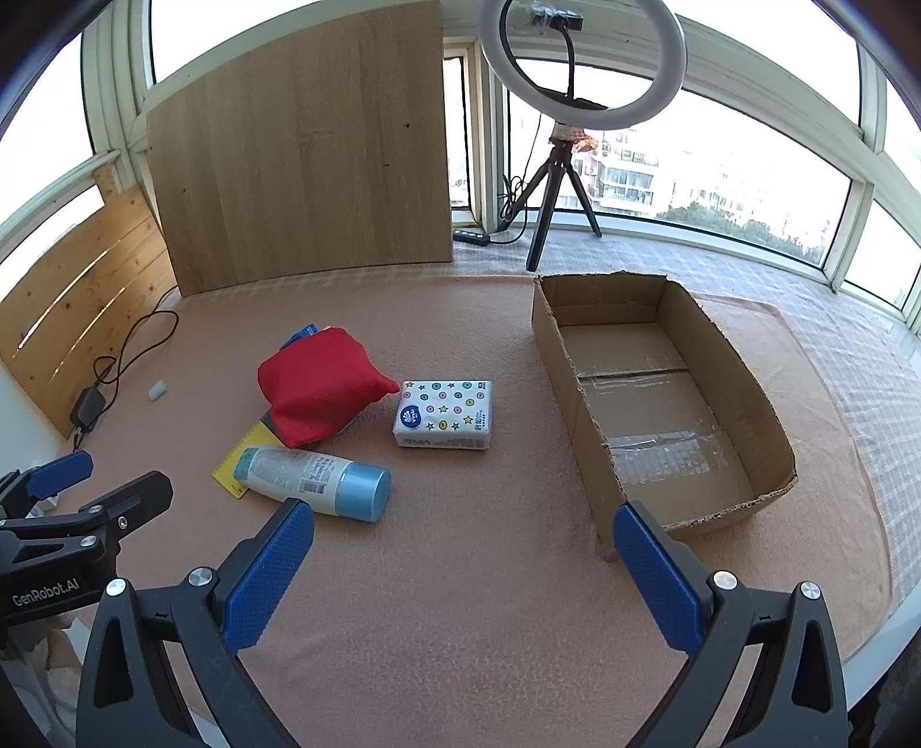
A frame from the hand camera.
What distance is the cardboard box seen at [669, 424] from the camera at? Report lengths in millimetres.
283 millimetres
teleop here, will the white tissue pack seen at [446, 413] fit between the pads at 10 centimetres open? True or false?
true
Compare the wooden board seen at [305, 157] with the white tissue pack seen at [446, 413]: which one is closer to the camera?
the white tissue pack
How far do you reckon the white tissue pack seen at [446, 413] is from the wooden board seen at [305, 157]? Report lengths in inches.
17.1 inches
